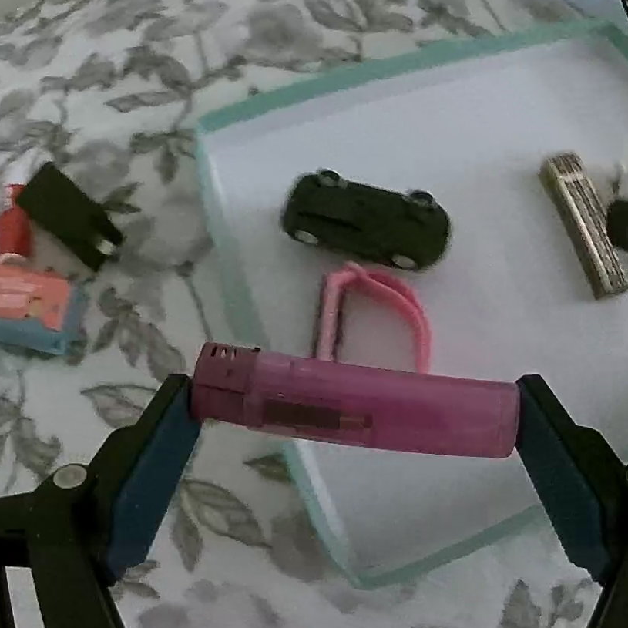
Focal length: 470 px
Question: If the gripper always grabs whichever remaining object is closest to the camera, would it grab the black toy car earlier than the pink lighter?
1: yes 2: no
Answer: 2

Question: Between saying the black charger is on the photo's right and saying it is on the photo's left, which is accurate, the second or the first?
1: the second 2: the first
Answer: 1

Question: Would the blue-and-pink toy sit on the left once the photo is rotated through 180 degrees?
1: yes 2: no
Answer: 2

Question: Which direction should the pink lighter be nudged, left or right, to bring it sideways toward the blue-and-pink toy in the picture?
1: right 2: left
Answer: 2

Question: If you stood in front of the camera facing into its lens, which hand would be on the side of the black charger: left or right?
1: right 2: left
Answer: 1

